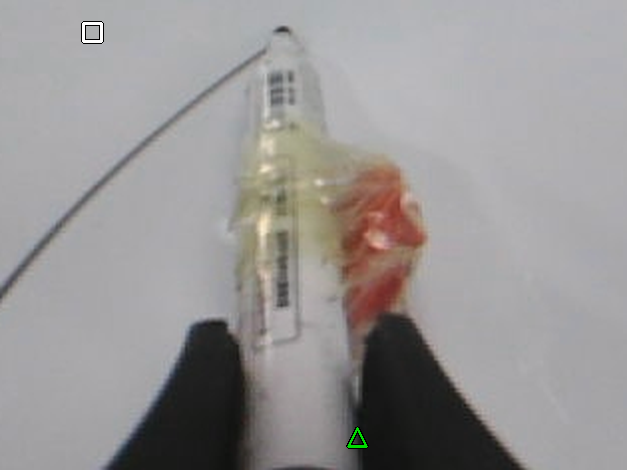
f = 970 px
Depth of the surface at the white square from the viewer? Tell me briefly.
Maybe 25.0 centimetres.
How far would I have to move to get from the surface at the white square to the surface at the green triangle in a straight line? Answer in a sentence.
It's about 17.2 centimetres.
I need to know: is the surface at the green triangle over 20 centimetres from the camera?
Nope
